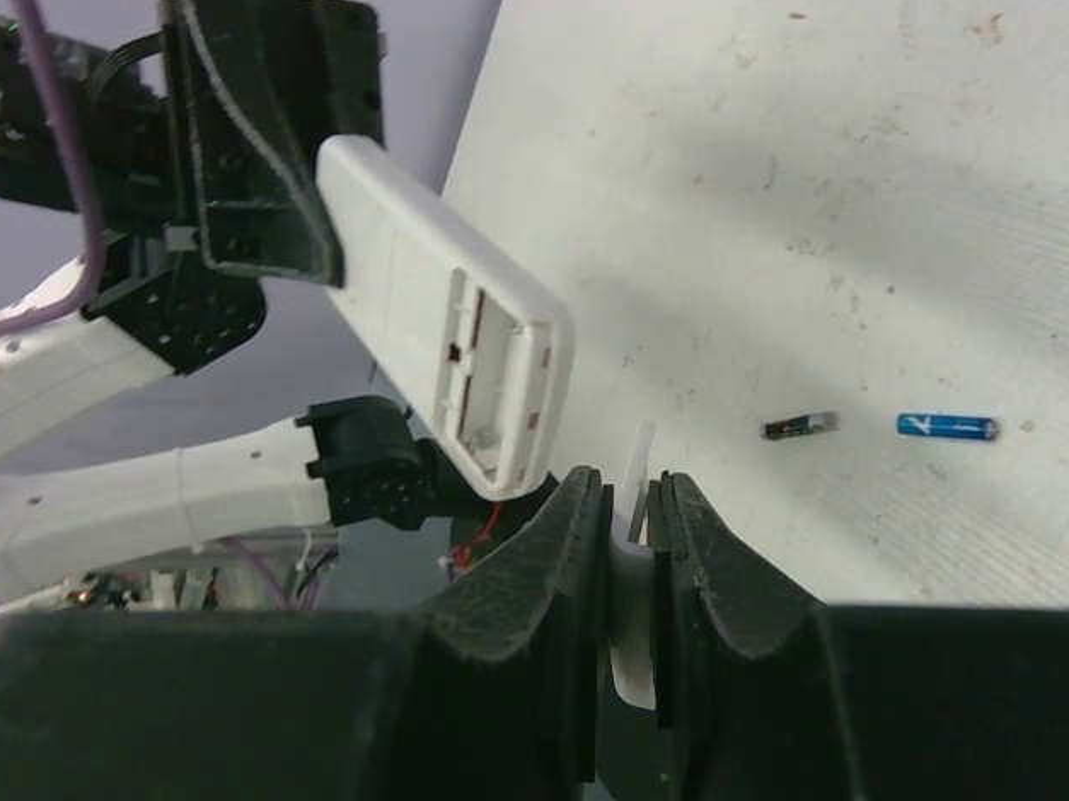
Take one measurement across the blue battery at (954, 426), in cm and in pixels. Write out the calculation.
Physical size ≈ 4.3 cm
Opposite edges: (897, 423), (997, 429)
Size in pixels = √((997 − 897)² + (429 − 423)²) = 100 px
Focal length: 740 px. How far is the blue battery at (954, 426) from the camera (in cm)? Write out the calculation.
Distance = focal length × physical size / size in pixels = 740 × 4.3 / 100 = 31.8 cm
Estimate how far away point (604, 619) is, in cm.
11.8
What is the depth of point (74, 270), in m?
0.37
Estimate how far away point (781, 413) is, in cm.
40.8
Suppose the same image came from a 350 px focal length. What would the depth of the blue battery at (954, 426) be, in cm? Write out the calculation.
Distance = focal length × physical size / size in pixels = 350 × 4.3 / 100 = 15.1 cm
